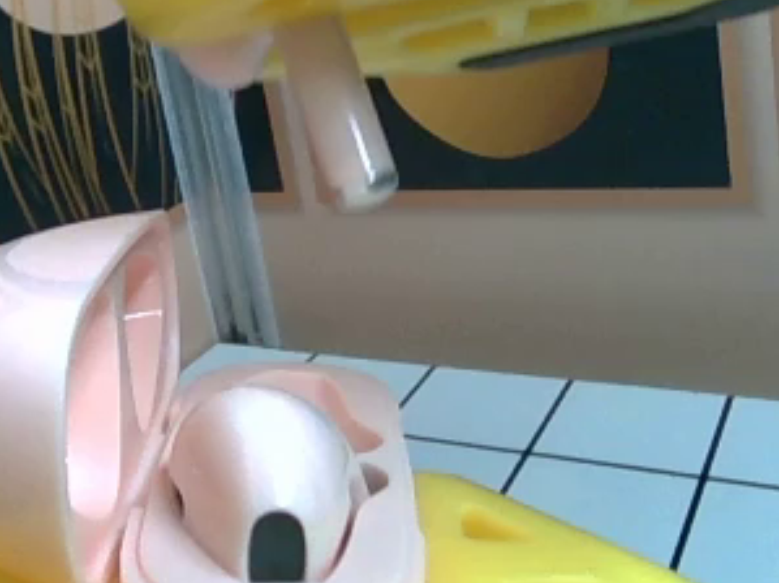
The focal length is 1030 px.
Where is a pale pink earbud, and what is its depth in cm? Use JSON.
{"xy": [267, 474], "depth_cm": 7.4}
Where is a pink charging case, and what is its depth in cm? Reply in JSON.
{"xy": [40, 404], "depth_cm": 7.1}
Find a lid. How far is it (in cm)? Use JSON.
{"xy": [40, 352], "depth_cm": 7.3}
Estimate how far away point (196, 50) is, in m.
0.094
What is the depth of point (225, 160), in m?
0.876
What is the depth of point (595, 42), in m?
0.120
